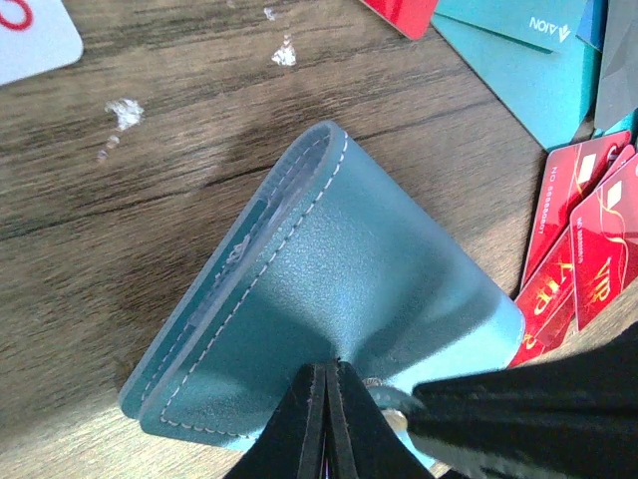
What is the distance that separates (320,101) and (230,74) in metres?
0.02

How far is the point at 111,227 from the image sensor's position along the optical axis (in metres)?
0.07

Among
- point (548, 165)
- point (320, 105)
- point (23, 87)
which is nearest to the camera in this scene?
point (23, 87)

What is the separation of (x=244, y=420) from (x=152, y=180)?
0.185 feet

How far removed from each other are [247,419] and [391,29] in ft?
0.31

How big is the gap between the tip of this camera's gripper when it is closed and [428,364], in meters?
0.03

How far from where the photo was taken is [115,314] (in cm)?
8.2

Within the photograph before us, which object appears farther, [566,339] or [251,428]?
[566,339]

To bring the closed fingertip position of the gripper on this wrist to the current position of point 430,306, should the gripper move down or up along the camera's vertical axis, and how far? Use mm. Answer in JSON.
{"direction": "up", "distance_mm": 18}

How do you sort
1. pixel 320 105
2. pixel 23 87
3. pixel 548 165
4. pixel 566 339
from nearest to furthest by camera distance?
pixel 23 87
pixel 320 105
pixel 548 165
pixel 566 339

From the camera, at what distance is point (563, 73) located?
0.411 feet

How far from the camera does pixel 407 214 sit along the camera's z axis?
9.3 cm

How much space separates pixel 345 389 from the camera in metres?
0.08

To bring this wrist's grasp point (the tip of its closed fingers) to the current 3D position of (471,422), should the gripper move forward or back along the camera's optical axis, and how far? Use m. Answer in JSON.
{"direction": "back", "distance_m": 0.017}

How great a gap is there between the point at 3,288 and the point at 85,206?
0.02 meters

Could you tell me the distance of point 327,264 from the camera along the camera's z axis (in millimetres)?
84

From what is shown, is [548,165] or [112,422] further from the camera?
[548,165]

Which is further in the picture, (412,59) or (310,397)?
(412,59)

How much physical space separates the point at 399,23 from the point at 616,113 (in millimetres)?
110

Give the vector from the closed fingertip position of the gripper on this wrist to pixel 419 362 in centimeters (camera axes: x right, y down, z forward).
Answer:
(2.6, -0.1, 1.4)

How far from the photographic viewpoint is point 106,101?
2.65 inches

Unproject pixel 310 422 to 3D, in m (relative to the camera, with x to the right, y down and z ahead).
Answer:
(-0.002, 0.030, 0.065)

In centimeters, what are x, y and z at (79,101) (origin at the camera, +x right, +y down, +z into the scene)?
(-4.1, -2.4, 6.5)

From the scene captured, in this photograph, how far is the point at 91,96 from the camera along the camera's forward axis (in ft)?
0.22

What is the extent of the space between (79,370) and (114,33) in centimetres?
6.7

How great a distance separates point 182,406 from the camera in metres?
0.08

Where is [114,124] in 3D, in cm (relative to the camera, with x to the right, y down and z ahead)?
(-3.7, -2.1, 6.9)
